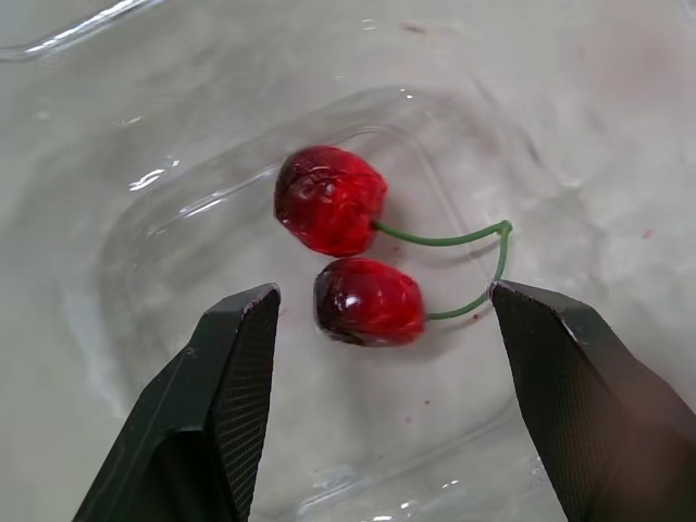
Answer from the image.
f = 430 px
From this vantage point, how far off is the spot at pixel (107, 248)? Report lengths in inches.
5.5
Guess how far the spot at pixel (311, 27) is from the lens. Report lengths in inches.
5.4
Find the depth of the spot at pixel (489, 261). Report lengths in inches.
5.3
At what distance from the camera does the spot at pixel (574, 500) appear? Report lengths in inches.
2.8
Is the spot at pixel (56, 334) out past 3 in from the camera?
yes
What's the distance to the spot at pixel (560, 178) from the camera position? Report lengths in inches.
5.1
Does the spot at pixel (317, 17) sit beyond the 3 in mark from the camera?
yes
